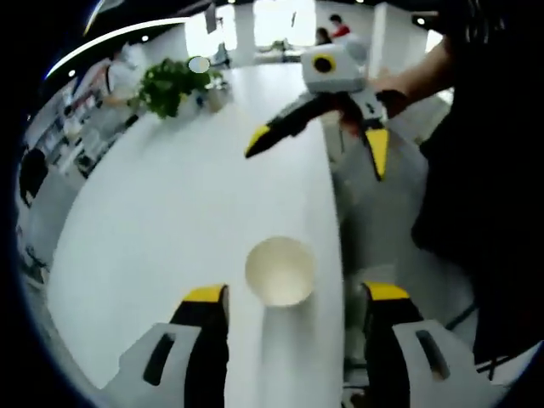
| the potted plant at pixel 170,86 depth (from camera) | 42.1 centimetres |
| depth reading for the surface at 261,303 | 24.1 centimetres |
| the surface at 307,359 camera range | 19.0 centimetres |
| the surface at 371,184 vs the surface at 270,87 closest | the surface at 371,184 |
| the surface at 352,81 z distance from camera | 16.7 centimetres |
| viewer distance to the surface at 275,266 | 16.6 centimetres |
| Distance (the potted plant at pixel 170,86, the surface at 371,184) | 70.4 centimetres |
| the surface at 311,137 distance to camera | 48.7 centimetres |
